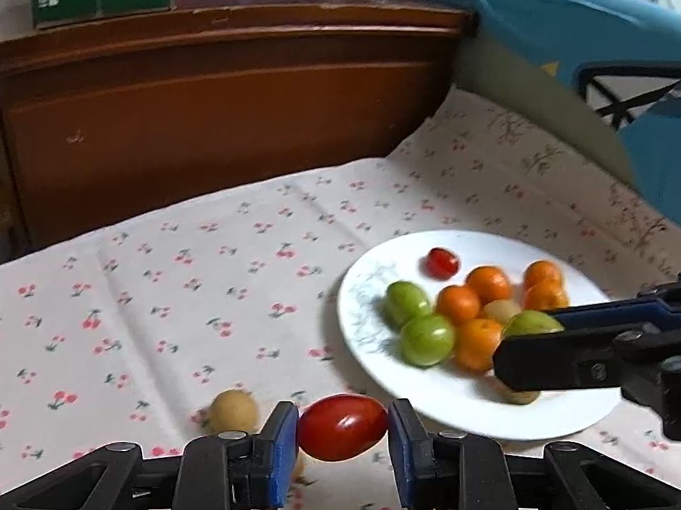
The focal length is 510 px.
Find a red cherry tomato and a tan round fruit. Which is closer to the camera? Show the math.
Red cherry tomato: at (343, 427), depth ≈ 14.0 cm
Tan round fruit: at (231, 411), depth ≈ 24.7 cm
Comparison: 14.0 < 24.7
Closer to the camera: red cherry tomato
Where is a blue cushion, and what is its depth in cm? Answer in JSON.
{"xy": [627, 64], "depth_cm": 34.1}
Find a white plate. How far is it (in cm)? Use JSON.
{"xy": [457, 406], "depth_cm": 27.3}
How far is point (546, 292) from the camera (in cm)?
32.8
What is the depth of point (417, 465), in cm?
10.3
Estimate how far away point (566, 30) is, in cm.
38.0
